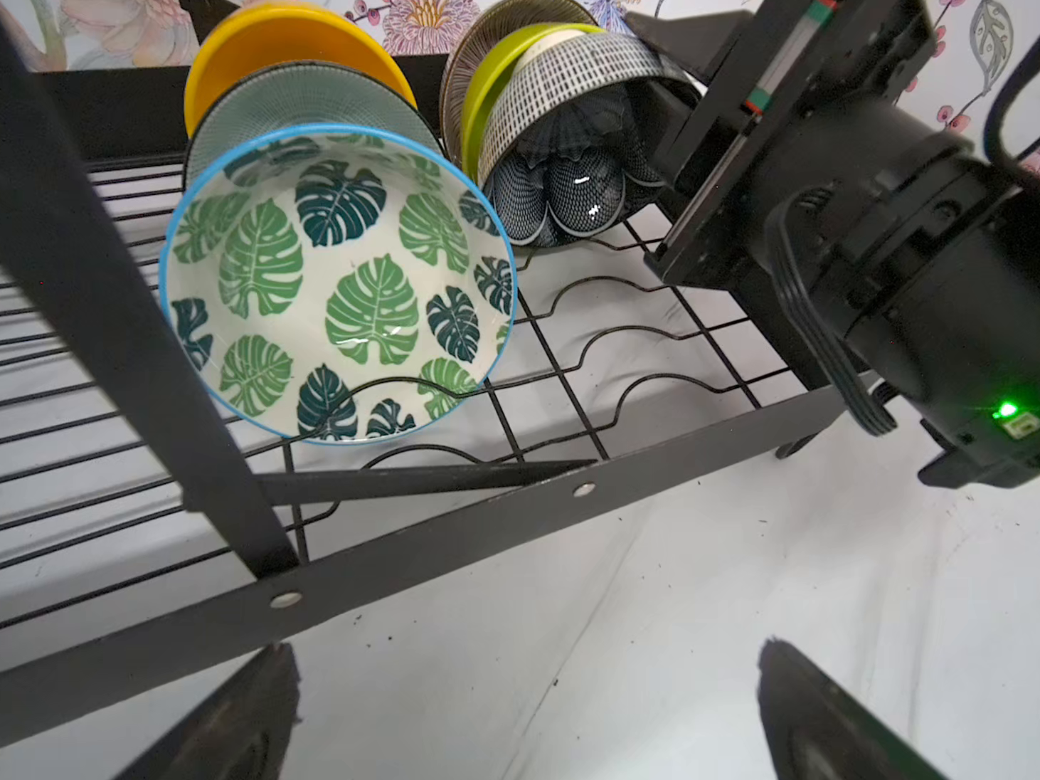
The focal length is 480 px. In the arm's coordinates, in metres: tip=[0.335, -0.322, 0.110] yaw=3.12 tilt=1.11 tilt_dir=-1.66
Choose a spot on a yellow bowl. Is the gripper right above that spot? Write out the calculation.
Yellow bowl: pixel (289, 44)
Going straight down, the gripper lands at: (490, 727)
Offset right in the image ~ -0.105 m
Offset up in the image ~ 0.234 m
Image right, in the arm's axes = (cos(yaw), sin(yaw)) = (cos(3.12), sin(3.12)) = (-1.000, 0.022)
Image up, in the arm's axes = (-sin(yaw), cos(yaw)) = (-0.022, -1.000)
Move = offset right * image right + offset up * image up = -0.105 * (-1.000, 0.022) + 0.234 * (-0.022, -1.000) = (0.100, -0.236) m
Target = tip + move = (0.335, -0.322) + (0.100, -0.236) = (0.435, -0.558) m
Distance to move = sqrt(0.100**2 + (-0.236)**2) = 0.256 m
Lined up (within 0.02 m)? 0.256 >= 0.02, so no
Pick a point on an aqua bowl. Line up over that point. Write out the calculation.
Aqua bowl: pixel (296, 96)
Going straight down, the gripper lands at: (490, 727)
Offset right in the image ~ -0.087 m
Offset up in the image ~ 0.180 m
Image right, in the arm's axes = (cos(yaw), sin(yaw)) = (cos(3.12), sin(3.12)) = (-1.000, 0.022)
Image up, in the arm's axes = (-sin(yaw), cos(yaw)) = (-0.022, -1.000)
Move = offset right * image right + offset up * image up = -0.087 * (-1.000, 0.022) + 0.180 * (-0.022, -1.000) = (0.083, -0.182) m
Target = tip + move = (0.335, -0.322) + (0.083, -0.182) = (0.418, -0.504) m
Distance to move = sqrt(0.083**2 + (-0.182)**2) = 0.200 m
Already lined up (within 0.02 m)? 0.200 >= 0.02, so no
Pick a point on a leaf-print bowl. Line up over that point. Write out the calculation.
Leaf-print bowl: pixel (333, 281)
Going straight down, the gripper lands at: (490, 727)
Offset right in the image ~ -0.078 m
Offset up in the image ~ 0.153 m
Image right, in the arm's axes = (cos(yaw), sin(yaw)) = (cos(3.12), sin(3.12)) = (-1.000, 0.022)
Image up, in the arm's axes = (-sin(yaw), cos(yaw)) = (-0.022, -1.000)
Move = offset right * image right + offset up * image up = -0.078 * (-1.000, 0.022) + 0.153 * (-0.022, -1.000) = (0.075, -0.155) m
Target = tip + move = (0.335, -0.322) + (0.075, -0.155) = (0.410, -0.477) m
Distance to move = sqrt(0.075**2 + (-0.155)**2) = 0.172 m
Already lined up (within 0.02 m)? 0.172 >= 0.02, so no
